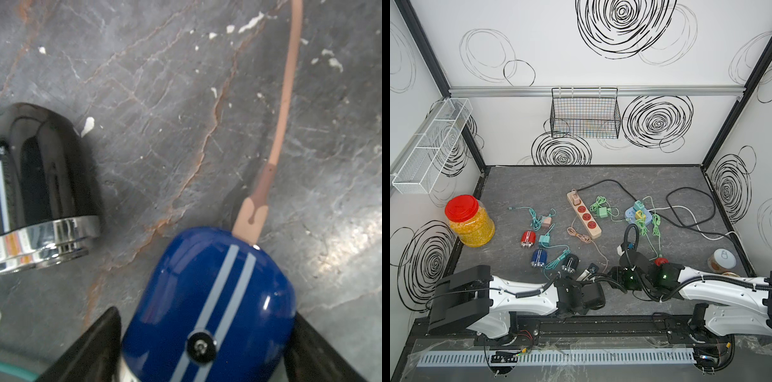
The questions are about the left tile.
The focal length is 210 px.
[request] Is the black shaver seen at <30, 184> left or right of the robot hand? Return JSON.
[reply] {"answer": "left"}
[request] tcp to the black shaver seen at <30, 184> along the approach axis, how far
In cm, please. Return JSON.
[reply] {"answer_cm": 1.7}
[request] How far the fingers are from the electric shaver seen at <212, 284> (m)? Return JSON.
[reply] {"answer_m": 0.030}
